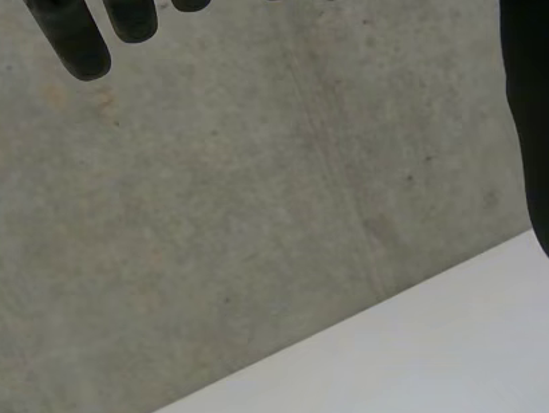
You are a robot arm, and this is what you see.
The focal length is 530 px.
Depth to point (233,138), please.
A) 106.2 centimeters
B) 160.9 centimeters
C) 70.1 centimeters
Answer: C
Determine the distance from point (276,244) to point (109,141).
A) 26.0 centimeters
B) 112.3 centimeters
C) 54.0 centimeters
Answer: A
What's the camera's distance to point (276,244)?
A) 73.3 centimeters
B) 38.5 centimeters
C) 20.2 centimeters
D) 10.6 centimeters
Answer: A
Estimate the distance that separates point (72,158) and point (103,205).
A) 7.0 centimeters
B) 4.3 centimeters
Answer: A
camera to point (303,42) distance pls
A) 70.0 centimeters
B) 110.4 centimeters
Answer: A
